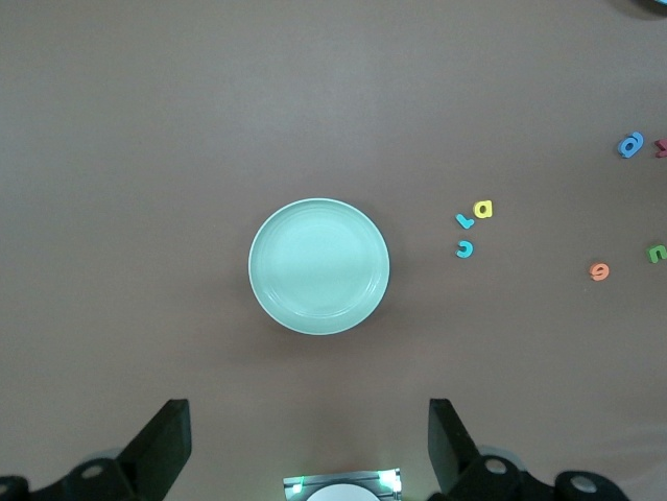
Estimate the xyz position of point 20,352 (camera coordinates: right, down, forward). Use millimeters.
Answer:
(-481, 156, 617)

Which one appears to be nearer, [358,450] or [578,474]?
[578,474]

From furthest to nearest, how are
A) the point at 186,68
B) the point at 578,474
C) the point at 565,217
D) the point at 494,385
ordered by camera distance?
1. the point at 494,385
2. the point at 565,217
3. the point at 186,68
4. the point at 578,474

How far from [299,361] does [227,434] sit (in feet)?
0.578

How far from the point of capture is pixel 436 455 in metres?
0.133

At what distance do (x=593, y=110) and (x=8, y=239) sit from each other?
84.7 cm

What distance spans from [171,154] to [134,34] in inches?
6.18

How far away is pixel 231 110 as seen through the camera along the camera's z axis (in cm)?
54.9

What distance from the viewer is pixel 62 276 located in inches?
23.38

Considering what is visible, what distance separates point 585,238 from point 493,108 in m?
0.238

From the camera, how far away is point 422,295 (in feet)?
1.989

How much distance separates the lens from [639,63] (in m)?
0.542

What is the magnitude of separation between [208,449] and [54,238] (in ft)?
1.323

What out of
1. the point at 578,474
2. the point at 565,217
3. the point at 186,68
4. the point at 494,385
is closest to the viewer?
the point at 578,474

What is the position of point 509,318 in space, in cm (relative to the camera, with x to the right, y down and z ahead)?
(27.1, 10.5, 61.5)

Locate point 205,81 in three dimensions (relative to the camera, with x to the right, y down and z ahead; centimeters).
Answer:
(-17.1, -22.5, 54.1)

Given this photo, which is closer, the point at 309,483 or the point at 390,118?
the point at 390,118

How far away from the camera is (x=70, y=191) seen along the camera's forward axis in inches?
22.39

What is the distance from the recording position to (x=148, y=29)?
1.730 ft

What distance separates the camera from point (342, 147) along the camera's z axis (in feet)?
1.840

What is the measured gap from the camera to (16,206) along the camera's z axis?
0.572m

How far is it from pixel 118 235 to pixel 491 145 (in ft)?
1.787

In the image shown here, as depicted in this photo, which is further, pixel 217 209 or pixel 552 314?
pixel 552 314
